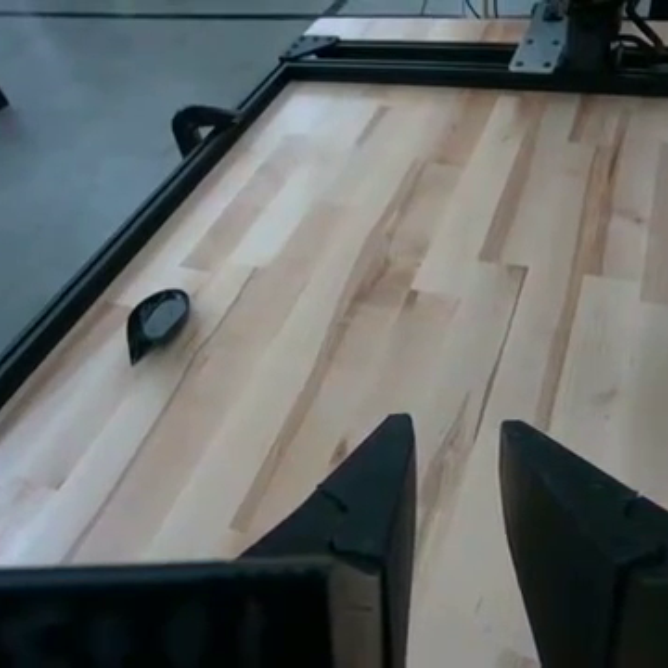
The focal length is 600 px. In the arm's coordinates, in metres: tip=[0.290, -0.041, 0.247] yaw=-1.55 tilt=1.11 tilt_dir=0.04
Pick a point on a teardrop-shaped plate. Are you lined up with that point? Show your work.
Teardrop-shaped plate: at (156, 318)
Where the gripper would land if it went straight down: below the image
Gap right in the image ≈ -0.228 m
Gap up in the image ≈ 0.289 m
Image right, in the arm's axes = (cos(yaw), sin(yaw)) = (cos(-1.55), sin(-1.55)) = (0.021, -1.000)
Image up, in the arm's axes = (-sin(yaw), cos(yaw)) = (1.000, 0.021)
Move = gap right × image right + gap up × image up = -0.228 × (0.021, -1.000) + 0.289 × (1.000, 0.021) = (0.284, 0.234) m
Goal = tip + move = (0.290, -0.041) + (0.284, 0.234) = (0.574, 0.193) m
Length of the move = √(0.284² + 0.234²) = 0.368 m
Lined up (within 0.02 m)? 0.368 ≥ 0.02, so no
